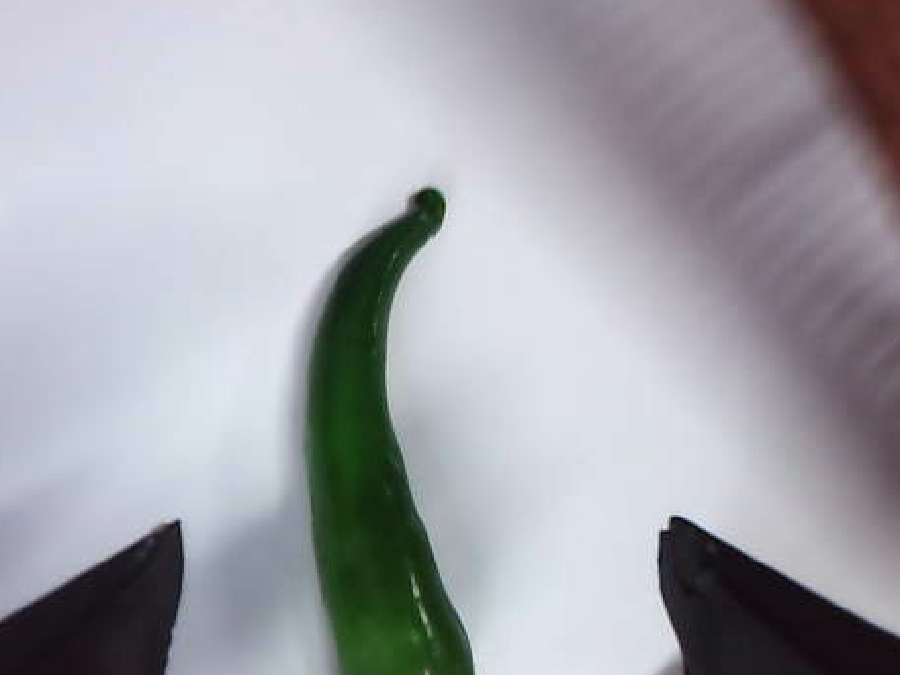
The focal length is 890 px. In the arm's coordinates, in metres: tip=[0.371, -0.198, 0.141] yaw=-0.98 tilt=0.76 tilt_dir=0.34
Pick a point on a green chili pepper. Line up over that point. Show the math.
Green chili pepper: pixel (370, 529)
Where the gripper would land: (341, 615)
Gap right in the picture ≈ 0.005 m
Gap up in the picture ≈ 0.021 m
Picture right, in the arm's axes = (cos(yaw), sin(yaw)) = (cos(-0.98), sin(-0.98)) = (0.557, -0.830)
Picture up, in the arm's axes = (-sin(yaw), cos(yaw)) = (0.830, 0.557)
Move = gap right × picture right + gap up × picture up = 0.005 × (0.557, -0.830) + 0.021 × (0.830, 0.557) = (0.020, 0.008) m
Goal = tip + move = (0.371, -0.198) + (0.020, 0.008) = (0.391, -0.190) m
Length of the move = √(0.020² + 0.008²) = 0.022 m
Lined up before the move (within 0.02 m)? 0.022 ≥ 0.02, so no
